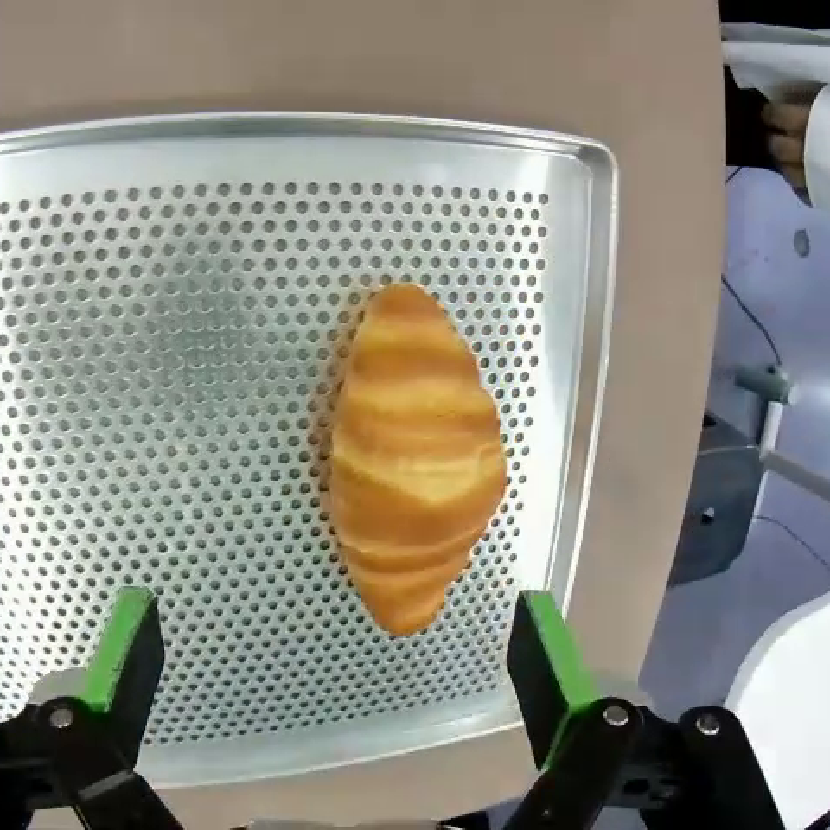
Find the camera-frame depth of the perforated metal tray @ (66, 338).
Around 21.8 cm
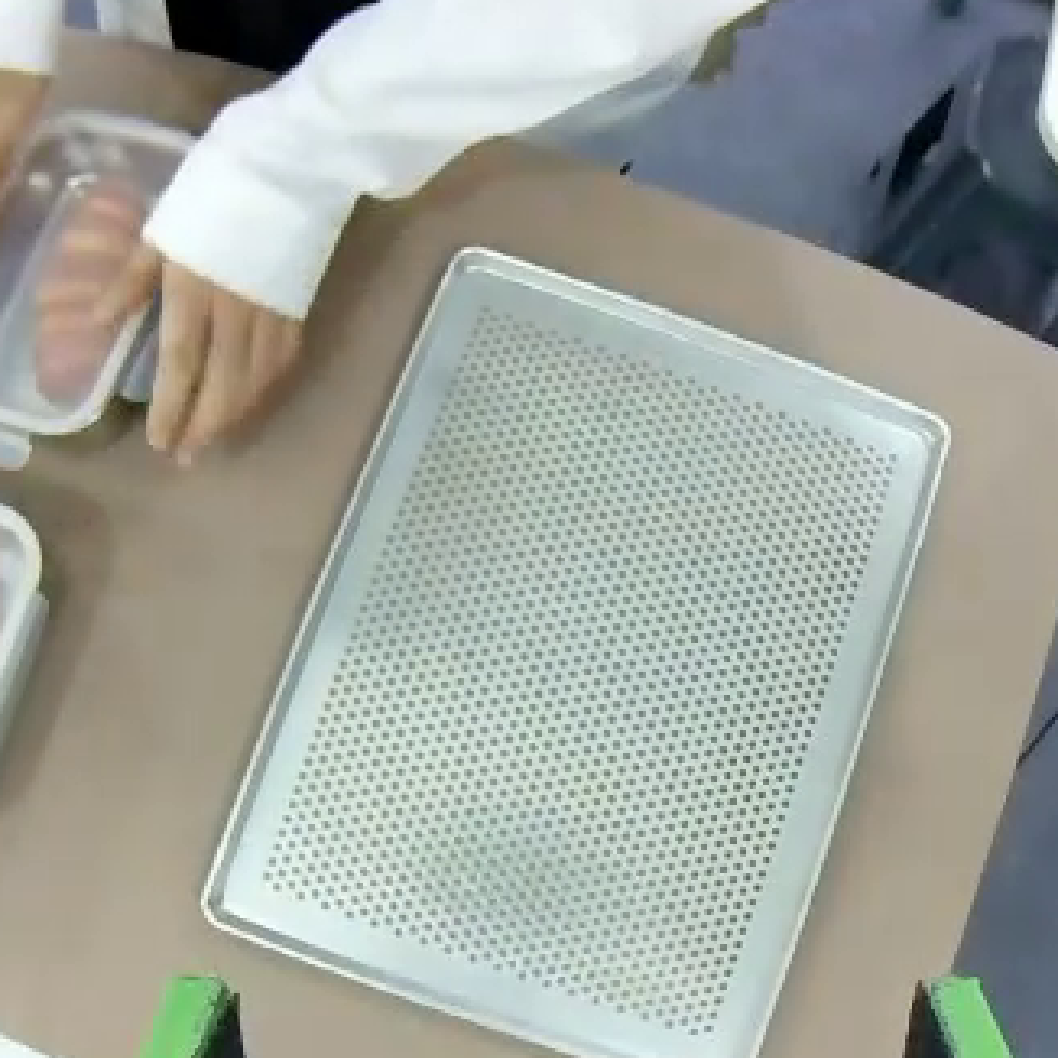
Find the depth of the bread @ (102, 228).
Around 61.7 cm
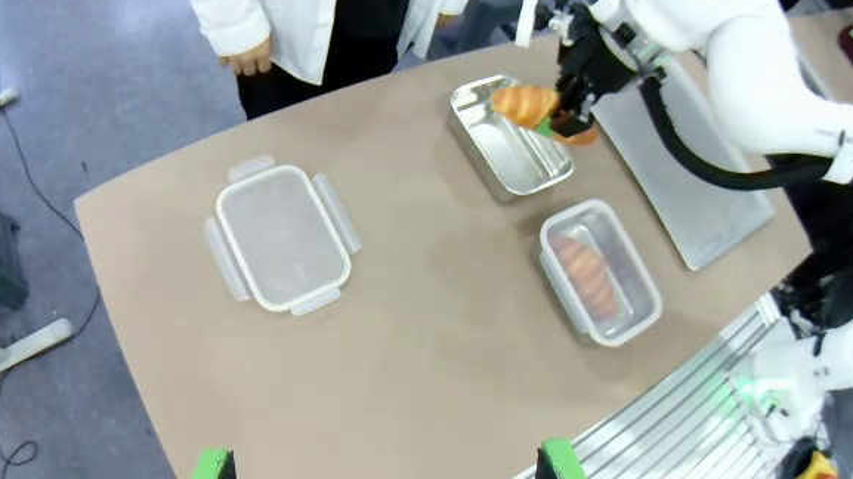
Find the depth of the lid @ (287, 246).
Around 67.9 cm
